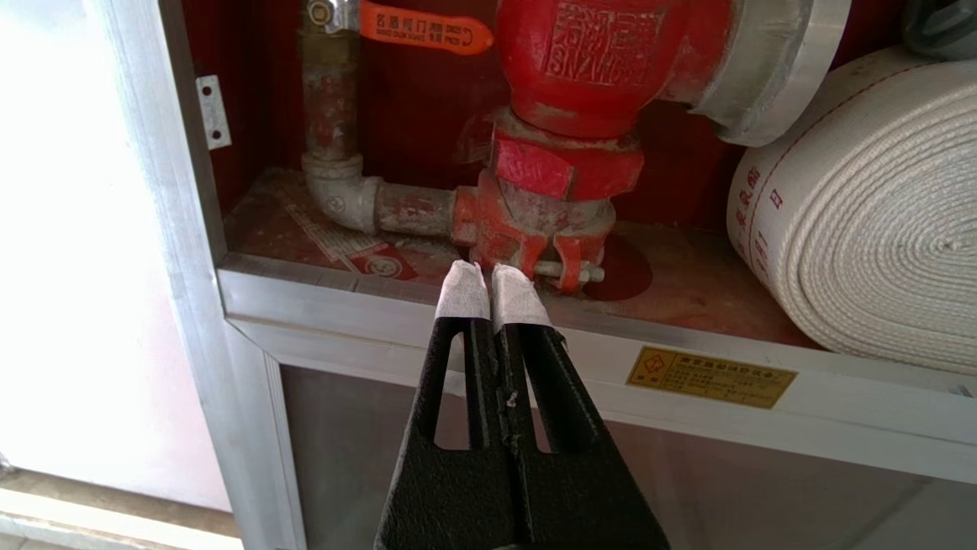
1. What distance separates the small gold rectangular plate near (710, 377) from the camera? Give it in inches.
The camera is 13.2 in from the small gold rectangular plate near (710, 377).
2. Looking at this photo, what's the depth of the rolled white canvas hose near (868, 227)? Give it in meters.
Roughly 0.299 m.
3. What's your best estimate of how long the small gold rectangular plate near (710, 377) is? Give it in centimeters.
I make the small gold rectangular plate near (710, 377) about 9.3 cm.
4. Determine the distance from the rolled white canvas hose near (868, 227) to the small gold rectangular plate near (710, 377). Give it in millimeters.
Close to 118 mm.
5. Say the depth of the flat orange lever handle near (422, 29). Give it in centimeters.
Depth: 28.1 cm.
